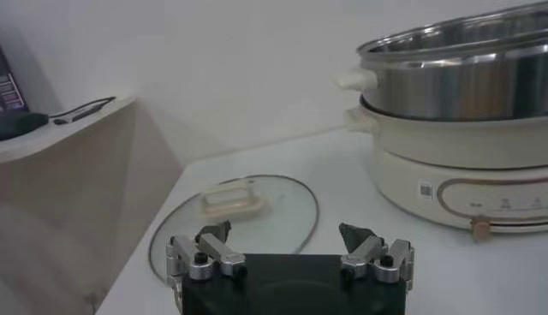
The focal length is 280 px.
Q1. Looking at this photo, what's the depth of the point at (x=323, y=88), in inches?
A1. 27 in

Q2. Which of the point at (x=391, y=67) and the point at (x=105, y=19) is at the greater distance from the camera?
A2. the point at (x=105, y=19)

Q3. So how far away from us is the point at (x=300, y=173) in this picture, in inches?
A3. 23 in

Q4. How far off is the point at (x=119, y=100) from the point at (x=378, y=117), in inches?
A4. 23 in

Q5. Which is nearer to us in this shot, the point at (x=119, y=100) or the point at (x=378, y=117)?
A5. the point at (x=378, y=117)

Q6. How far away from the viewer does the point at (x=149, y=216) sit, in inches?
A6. 34 in

